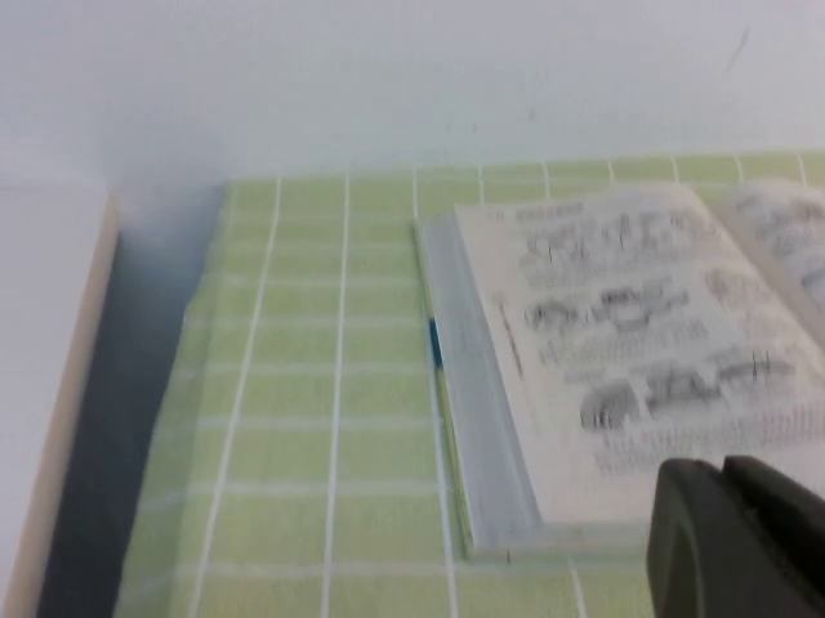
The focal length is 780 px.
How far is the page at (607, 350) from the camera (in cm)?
43.7
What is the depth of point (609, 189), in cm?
53.5
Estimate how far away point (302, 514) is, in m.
0.338
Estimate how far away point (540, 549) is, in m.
0.322
